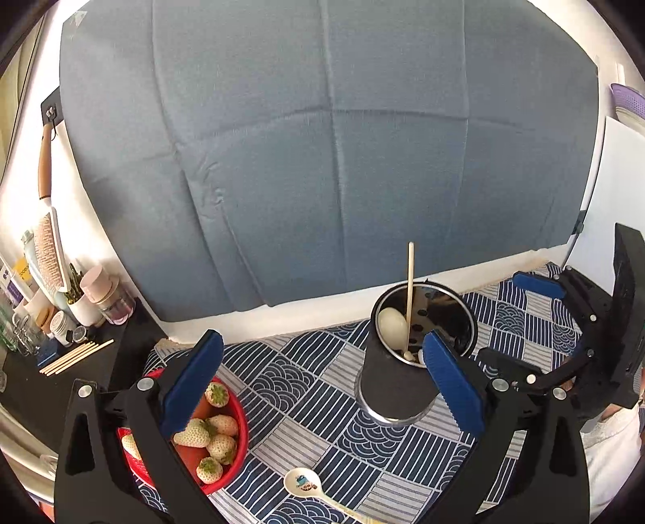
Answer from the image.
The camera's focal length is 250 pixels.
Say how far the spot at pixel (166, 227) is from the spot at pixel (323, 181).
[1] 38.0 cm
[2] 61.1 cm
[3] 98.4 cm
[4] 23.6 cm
4
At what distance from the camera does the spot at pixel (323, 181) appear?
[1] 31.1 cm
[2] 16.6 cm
1
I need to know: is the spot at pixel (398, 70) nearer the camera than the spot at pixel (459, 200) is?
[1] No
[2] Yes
2
